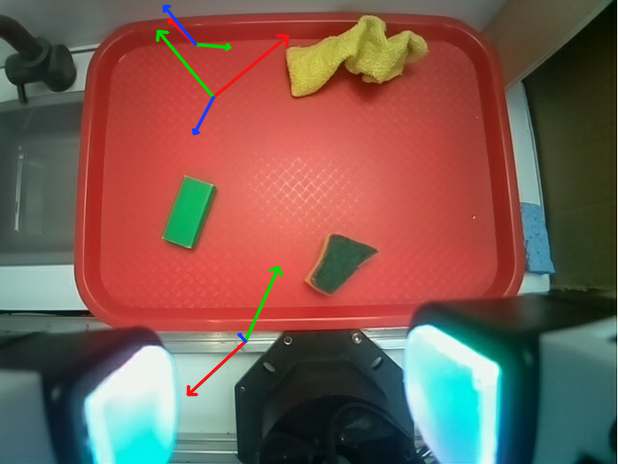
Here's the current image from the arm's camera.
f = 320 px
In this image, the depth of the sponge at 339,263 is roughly 10.7 inches.
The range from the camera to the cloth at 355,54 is 10.9 inches.
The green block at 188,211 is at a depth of 11.3 inches.
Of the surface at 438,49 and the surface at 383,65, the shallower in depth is the surface at 383,65.
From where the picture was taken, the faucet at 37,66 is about 11.1 inches away.
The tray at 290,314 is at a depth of 11.3 inches.
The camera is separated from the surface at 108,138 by 12.1 inches.
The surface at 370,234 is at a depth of 11.8 inches.
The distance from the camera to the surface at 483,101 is 12.4 inches.
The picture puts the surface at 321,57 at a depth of 11.3 inches.
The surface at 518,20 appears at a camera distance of 11.0 inches.
